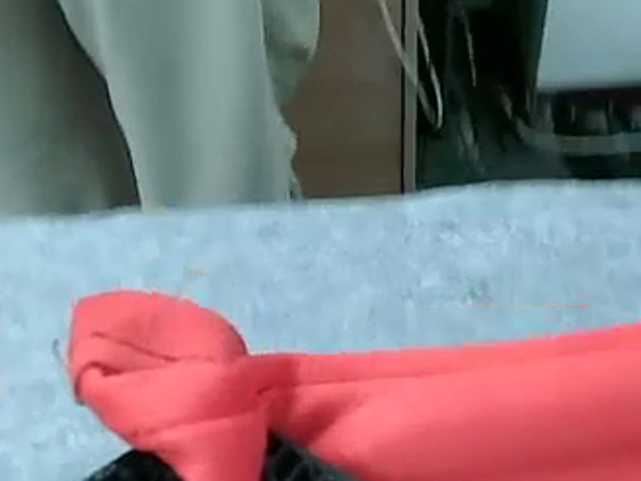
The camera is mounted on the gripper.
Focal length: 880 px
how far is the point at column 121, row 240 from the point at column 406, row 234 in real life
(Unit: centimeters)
13.4 centimeters.
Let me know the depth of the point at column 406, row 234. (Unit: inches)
15.8 inches.
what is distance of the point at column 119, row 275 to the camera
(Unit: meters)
0.398 meters.
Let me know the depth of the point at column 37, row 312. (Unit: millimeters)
384 millimeters.
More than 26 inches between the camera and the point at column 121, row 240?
No.
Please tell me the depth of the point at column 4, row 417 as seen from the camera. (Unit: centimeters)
33.8 centimeters.
